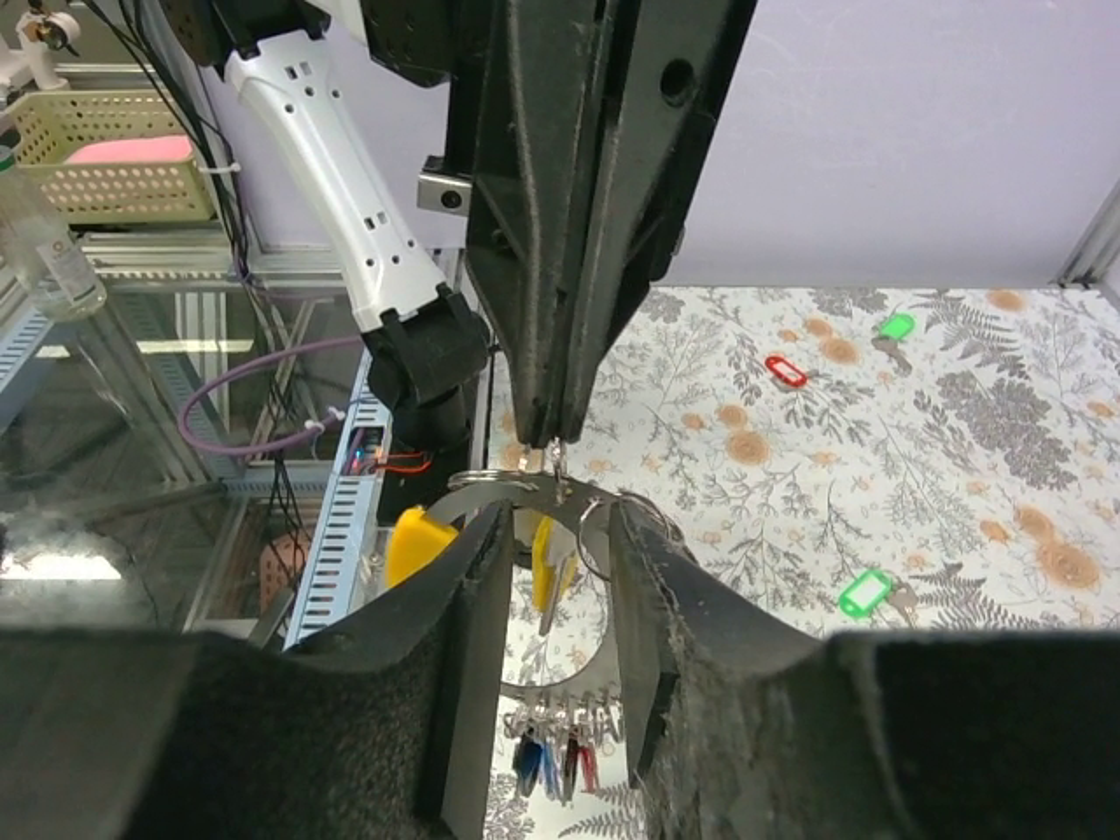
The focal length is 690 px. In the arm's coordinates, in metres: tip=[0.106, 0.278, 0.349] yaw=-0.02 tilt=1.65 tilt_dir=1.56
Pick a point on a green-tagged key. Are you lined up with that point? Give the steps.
Green-tagged key: pixel (868, 590)
Spot straight below the gripper: below the picture
Offset right in the picture ≈ 0.232 m
Offset up in the picture ≈ 0.185 m
Picture right, in the arm's axes = (cos(yaw), sin(yaw)) = (cos(-0.02), sin(-0.02)) = (1.000, -0.020)
Picture up, in the arm's axes = (-sin(yaw), cos(yaw)) = (0.020, 1.000)
Move = offset right · picture right + offset up · picture up = 0.232 · (1.000, -0.020) + 0.185 · (0.020, 1.000) = (0.236, 0.180) m
New position = tip + move = (0.106, 0.278) + (0.236, 0.180) = (0.342, 0.458) m
Length of the move = √(0.236² + 0.180²) = 0.297 m
Lined up (within 0.02 m)? 0.297 ≥ 0.02, so no
